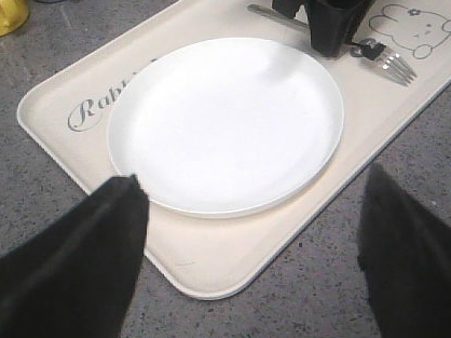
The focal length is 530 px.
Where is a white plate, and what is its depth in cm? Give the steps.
Position in the image: (227, 123)
Edge pixels: (108, 127), (341, 127)
Apparent size = 341 - 108 = 233 px
Real size: about 18.3 cm
Distance from the camera = focal length * real size / apparent size = 530 * 18.3 / 233 = 41.6 cm
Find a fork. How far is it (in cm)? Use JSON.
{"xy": [395, 68], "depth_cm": 45.6}
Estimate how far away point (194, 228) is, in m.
0.363
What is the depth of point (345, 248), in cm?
34.6
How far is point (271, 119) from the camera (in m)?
0.425
